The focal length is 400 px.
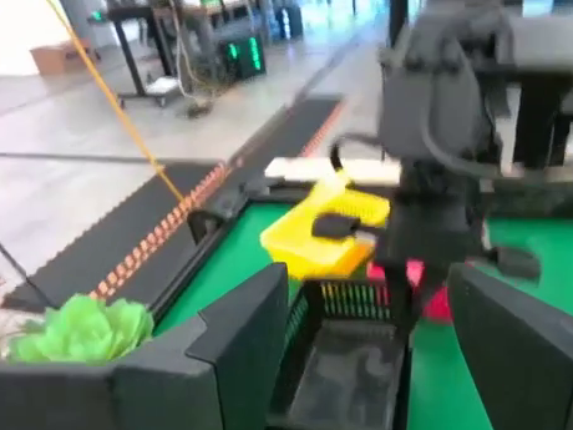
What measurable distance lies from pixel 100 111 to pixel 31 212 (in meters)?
2.052

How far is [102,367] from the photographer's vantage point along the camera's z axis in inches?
1.52

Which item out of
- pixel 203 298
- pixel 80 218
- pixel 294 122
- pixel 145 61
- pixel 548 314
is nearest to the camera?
pixel 548 314

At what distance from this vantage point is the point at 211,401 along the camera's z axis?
0.061 meters

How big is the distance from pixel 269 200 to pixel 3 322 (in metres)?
1.741

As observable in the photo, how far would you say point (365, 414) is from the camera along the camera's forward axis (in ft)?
1.210

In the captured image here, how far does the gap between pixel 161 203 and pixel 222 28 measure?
3.032 metres

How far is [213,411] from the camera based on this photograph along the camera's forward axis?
2.44 inches

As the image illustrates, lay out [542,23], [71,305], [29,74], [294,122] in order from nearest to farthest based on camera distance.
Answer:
[71,305] < [542,23] < [294,122] < [29,74]

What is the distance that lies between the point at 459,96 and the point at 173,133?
3595mm

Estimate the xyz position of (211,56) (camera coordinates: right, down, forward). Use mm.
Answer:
(-822, -1758, 4587)

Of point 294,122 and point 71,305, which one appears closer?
point 71,305

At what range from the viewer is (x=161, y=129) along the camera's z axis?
3.733m

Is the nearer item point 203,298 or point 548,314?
point 548,314

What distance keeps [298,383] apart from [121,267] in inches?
72.46

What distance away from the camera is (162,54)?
15.151 ft

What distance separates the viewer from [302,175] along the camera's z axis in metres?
0.784

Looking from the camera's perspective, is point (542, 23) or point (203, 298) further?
point (542, 23)

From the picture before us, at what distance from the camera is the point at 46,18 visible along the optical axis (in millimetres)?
5351

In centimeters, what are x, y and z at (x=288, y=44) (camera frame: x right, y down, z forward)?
(4.0, -240.5, 570.9)

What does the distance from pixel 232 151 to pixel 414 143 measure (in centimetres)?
292.2

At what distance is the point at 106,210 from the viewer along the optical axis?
2.599 meters

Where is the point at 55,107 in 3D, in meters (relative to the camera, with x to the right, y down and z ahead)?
(-2.552, -1.192, 4.752)
